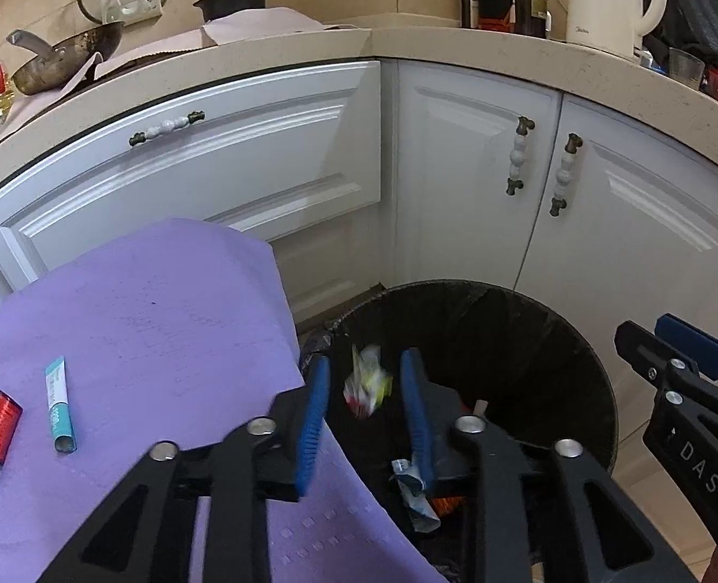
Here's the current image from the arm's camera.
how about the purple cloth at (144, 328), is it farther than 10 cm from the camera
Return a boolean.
true
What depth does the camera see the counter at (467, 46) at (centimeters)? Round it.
35 cm
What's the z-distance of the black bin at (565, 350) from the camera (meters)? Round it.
0.27 m
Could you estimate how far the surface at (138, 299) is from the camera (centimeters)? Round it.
21 cm
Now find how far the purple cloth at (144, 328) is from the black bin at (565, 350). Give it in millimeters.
356 mm
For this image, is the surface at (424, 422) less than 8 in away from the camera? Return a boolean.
true
